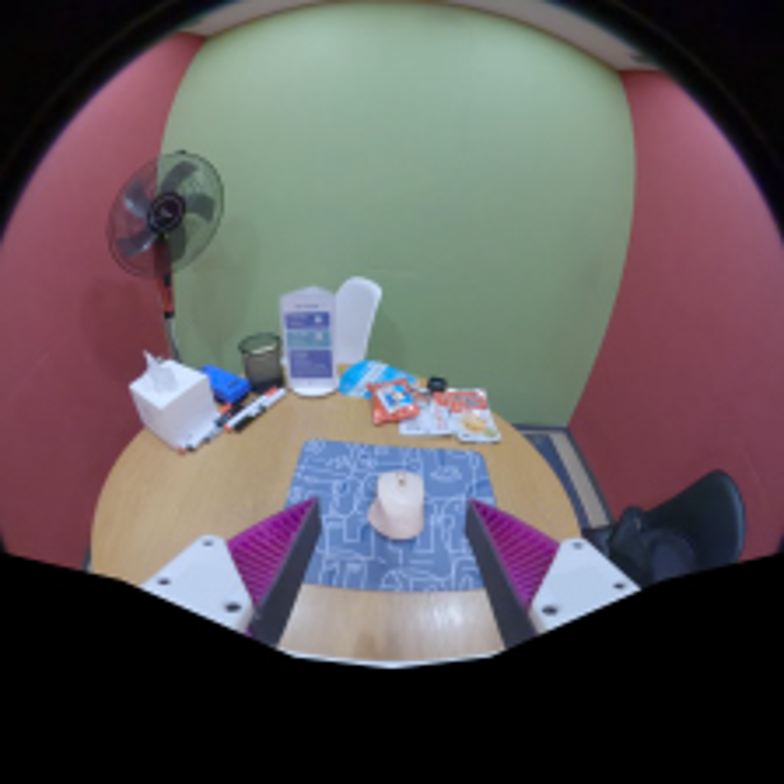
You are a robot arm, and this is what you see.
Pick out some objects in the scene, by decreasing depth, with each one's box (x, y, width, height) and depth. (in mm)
- white plastic stand: [336, 276, 46, 88], 1020 mm
- blue packet: [340, 360, 76, 39], 662 mm
- orange snack packet: [368, 378, 52, 46], 574 mm
- marker pen: [224, 388, 63, 42], 570 mm
- blue whiteboard eraser: [200, 364, 52, 38], 540 mm
- white sign stand: [280, 287, 60, 109], 538 mm
- white tissue box: [130, 360, 87, 88], 429 mm
- beige computer mouse: [368, 472, 56, 67], 356 mm
- blue patterned placemat: [287, 441, 210, 151], 339 mm
- white plastic stand: [528, 539, 112, 95], 68 mm
- white plastic stand: [140, 536, 112, 98], 66 mm

